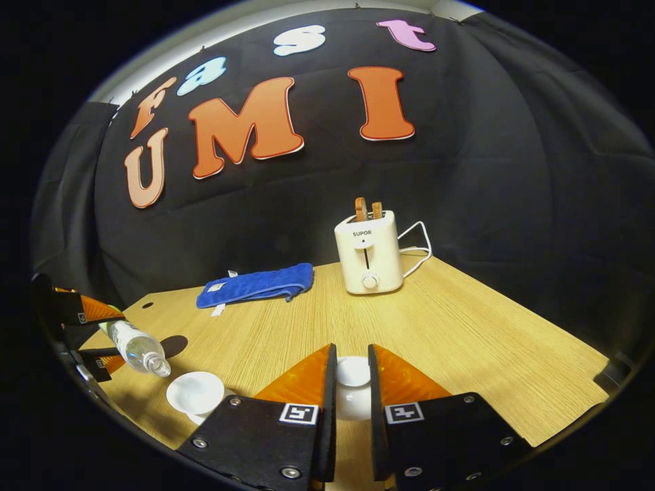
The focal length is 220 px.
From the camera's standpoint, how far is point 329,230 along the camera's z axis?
65.0 centimetres

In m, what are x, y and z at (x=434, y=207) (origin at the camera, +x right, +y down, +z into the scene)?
(0.333, -0.138, 0.620)

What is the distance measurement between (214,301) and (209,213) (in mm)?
312

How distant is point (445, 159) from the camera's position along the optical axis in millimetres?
553

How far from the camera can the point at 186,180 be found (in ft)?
1.880

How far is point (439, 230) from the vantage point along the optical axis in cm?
64.6

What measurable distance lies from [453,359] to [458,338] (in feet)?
0.143

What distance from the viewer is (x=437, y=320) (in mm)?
284

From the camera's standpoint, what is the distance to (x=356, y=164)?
1.889ft

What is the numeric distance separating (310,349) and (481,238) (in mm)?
594

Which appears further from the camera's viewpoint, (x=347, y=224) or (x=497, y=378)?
(x=347, y=224)

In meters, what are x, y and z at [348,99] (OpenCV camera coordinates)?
(0.048, -0.478, 0.492)

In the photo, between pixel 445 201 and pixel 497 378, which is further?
pixel 445 201

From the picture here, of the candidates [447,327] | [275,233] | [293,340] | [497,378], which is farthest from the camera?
[275,233]

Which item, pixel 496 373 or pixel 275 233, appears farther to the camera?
pixel 275 233

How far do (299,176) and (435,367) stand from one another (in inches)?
23.10

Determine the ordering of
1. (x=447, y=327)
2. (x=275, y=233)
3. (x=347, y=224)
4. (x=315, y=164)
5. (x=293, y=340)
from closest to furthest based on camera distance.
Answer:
(x=447, y=327) → (x=293, y=340) → (x=347, y=224) → (x=315, y=164) → (x=275, y=233)

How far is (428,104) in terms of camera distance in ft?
1.574

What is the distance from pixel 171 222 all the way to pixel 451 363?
85.2 cm

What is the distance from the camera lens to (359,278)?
427 millimetres

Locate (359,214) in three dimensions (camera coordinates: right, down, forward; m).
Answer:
(0.072, -0.081, 0.490)

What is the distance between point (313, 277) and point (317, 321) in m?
0.249

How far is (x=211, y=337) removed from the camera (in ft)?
1.173
